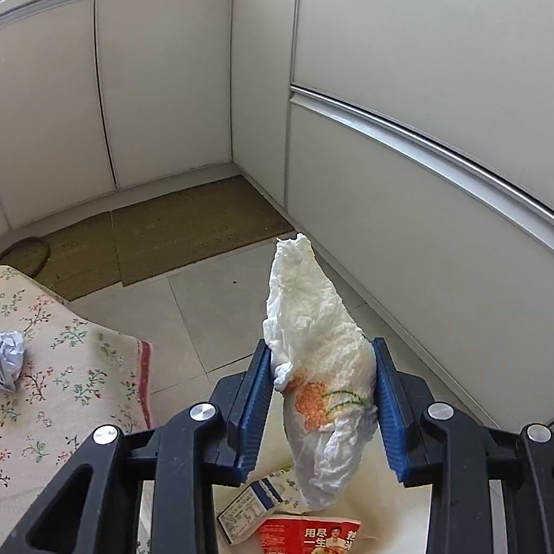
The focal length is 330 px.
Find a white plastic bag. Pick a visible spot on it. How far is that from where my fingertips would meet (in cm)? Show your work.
Where the fingertips would meet: pixel (324, 359), depth ≈ 12.9 cm
White plastic bag: pixel (323, 360), depth ≈ 9.8 cm
Ahead = object depth − fingertip depth = 9.8 − 12.9 = -3.1 cm
Right of the fingertips ≈ -0.1 cm
Down from the fingertips ≈ -0.9 cm
Straight-line distance = √(ahead² + right² + down²) = √((-3.1)² + (-0.1)² + (-0.9)²) = 3.2 cm
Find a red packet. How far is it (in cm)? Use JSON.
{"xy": [296, 545], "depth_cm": 32.2}
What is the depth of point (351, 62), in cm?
45.4
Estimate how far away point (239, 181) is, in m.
1.099
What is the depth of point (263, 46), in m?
0.657
